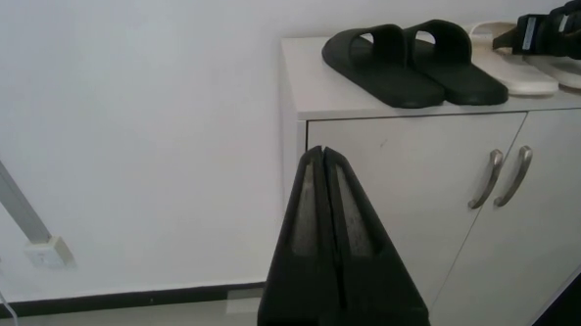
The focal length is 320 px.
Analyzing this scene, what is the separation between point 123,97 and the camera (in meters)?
0.657

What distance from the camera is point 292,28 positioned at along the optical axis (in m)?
0.622

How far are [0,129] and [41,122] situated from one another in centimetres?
8.5

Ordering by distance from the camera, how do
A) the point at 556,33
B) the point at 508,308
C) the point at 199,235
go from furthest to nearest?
the point at 199,235 → the point at 508,308 → the point at 556,33

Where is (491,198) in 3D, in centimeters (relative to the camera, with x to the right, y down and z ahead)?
(30.4, 5.3, 47.1)

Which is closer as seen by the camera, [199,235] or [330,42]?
[330,42]

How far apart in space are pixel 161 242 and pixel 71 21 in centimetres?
56.5

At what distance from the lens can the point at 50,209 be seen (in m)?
0.785

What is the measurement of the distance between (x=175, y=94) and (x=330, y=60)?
36.3 centimetres

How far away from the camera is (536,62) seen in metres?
0.444

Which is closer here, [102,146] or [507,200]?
[507,200]

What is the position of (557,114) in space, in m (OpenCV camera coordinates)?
(0.341, -0.062, 0.395)

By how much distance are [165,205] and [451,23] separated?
0.723m

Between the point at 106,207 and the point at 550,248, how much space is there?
3.178 feet

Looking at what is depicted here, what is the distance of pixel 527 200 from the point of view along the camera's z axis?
48.4 centimetres

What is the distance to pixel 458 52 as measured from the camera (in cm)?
44.9

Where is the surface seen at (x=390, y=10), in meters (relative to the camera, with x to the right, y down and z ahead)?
(0.196, -0.299, 0.623)

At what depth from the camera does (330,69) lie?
44.7 cm

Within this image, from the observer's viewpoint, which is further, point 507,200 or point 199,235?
point 199,235

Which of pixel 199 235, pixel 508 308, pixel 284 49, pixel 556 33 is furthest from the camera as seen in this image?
pixel 199 235

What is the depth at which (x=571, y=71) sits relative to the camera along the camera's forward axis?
15.99 inches

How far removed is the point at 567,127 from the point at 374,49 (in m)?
0.278

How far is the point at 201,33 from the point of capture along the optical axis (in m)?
0.609
